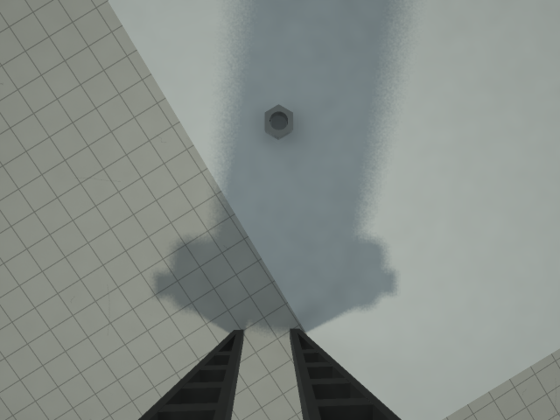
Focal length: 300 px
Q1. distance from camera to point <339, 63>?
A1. Roughly 5.6 inches.

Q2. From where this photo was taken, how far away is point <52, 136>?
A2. I'd estimate 5.4 inches.

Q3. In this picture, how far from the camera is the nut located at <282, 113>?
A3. That's 5.4 inches.

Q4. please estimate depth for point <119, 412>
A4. I'd estimate 5.7 inches.

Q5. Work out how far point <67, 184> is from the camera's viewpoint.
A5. It's roughly 5.5 inches from the lens.

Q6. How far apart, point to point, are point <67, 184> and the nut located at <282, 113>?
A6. I get 4.1 inches.

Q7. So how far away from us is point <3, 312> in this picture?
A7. It's 5.5 inches away.

